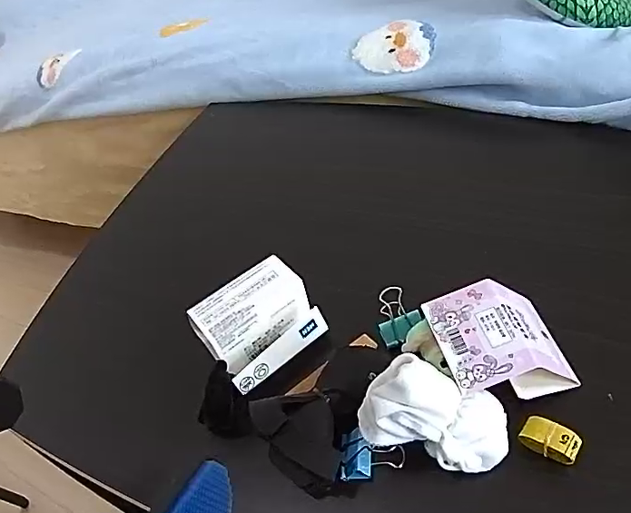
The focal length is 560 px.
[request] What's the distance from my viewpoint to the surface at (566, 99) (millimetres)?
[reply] 424
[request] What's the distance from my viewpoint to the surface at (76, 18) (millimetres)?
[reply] 1036
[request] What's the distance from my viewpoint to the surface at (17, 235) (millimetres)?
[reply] 1301
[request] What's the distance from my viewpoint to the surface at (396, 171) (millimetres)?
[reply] 433
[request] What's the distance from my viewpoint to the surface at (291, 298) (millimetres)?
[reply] 327
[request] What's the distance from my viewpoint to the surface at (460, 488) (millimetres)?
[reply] 249
